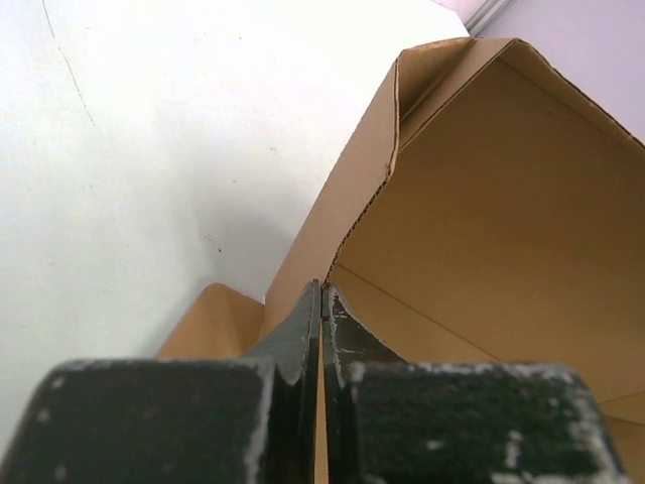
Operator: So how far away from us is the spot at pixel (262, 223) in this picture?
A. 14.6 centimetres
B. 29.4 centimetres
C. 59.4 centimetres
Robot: B
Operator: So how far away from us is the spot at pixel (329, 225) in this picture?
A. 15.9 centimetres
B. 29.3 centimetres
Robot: A
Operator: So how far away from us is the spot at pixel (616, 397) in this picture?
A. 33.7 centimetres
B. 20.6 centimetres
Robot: A
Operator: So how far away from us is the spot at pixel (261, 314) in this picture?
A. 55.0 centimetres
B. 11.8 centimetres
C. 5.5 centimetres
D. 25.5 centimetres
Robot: D
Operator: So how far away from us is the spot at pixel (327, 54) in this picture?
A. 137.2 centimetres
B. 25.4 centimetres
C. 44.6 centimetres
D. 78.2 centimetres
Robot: C
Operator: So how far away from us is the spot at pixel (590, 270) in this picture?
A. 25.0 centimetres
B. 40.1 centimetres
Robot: A
